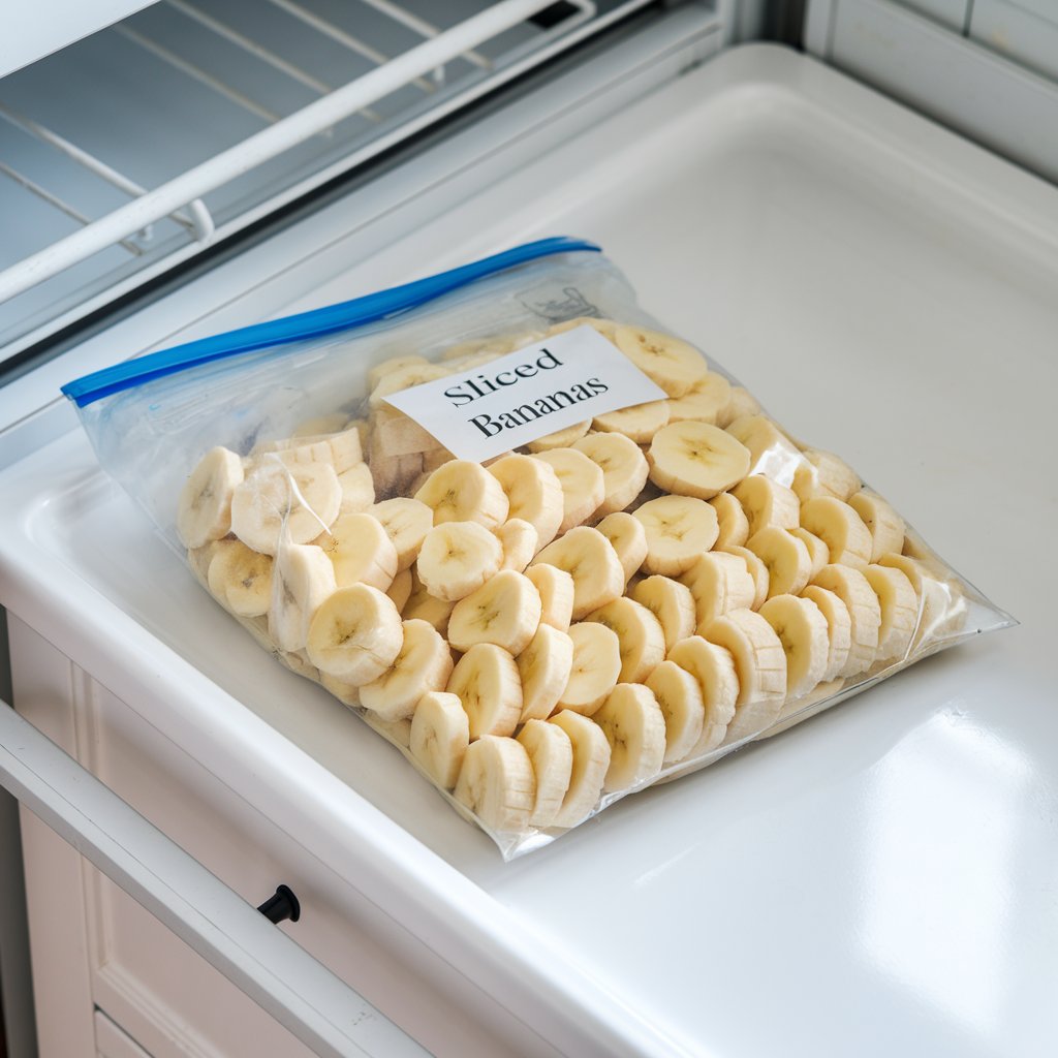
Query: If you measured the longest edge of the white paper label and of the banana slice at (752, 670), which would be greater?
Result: the white paper label
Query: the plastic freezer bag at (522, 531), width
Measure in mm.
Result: around 174 millimeters
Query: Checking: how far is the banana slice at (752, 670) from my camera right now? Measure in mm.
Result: around 677 millimeters
